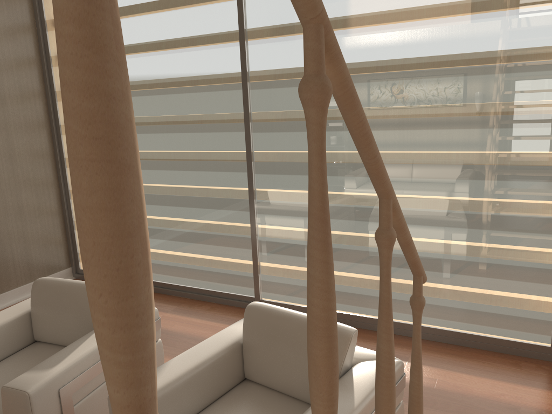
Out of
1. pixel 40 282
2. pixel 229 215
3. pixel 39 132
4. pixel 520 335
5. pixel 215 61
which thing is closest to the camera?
pixel 40 282

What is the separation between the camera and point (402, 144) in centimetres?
317

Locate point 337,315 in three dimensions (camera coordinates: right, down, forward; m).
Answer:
(0.47, 0.83, 3.66)

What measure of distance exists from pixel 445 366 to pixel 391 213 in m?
2.30

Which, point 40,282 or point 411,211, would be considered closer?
point 40,282

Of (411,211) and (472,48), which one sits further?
(411,211)

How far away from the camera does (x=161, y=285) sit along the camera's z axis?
14.7 ft

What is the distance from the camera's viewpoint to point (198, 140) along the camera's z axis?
3.94 m

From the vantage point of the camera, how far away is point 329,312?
0.77 meters

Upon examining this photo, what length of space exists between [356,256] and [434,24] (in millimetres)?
1630

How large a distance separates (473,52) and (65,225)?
4036 mm

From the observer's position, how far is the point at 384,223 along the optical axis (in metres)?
1.13

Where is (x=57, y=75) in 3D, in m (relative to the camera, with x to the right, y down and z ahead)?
(-2.06, -1.24, 4.51)

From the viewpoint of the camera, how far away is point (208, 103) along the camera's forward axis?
3.82 meters

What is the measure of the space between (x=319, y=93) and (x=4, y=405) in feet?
6.75

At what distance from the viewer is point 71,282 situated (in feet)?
8.94

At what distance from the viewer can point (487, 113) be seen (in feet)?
9.52

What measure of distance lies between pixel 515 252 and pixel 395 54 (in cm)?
146

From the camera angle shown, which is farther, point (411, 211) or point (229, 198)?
point (229, 198)

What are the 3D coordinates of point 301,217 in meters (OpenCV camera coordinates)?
(0.19, 0.08, 3.62)

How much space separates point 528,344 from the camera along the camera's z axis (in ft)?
10.1

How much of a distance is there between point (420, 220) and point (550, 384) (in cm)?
121

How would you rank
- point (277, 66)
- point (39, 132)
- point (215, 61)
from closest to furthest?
point (277, 66) < point (215, 61) < point (39, 132)
